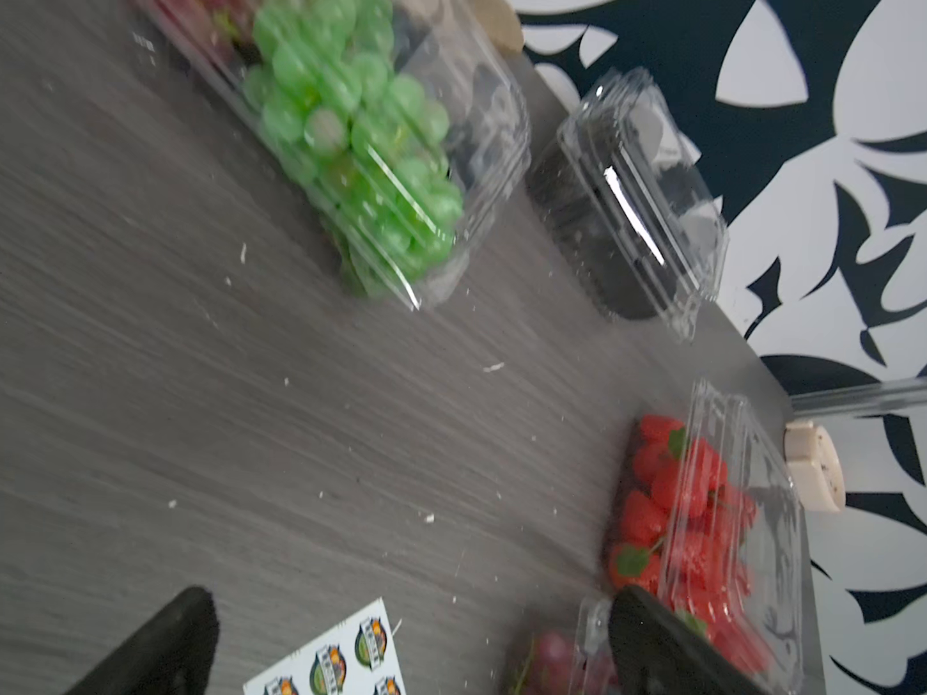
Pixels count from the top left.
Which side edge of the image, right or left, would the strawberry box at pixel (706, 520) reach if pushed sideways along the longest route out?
left
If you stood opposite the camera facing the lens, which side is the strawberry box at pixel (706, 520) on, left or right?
left
